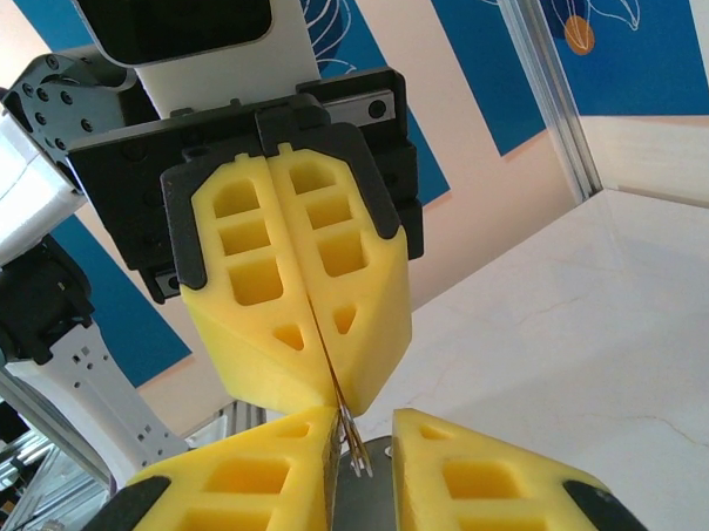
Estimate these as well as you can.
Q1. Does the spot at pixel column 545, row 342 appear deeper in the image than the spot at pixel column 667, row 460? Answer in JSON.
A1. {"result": true}

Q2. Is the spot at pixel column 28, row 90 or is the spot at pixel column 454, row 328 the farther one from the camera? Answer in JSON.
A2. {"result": "spot at pixel column 454, row 328"}

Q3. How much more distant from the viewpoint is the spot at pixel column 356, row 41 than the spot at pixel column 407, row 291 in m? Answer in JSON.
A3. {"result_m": 0.608}

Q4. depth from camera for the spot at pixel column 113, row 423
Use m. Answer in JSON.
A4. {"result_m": 0.439}

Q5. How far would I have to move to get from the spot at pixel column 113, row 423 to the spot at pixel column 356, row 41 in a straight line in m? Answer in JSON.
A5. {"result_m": 0.619}

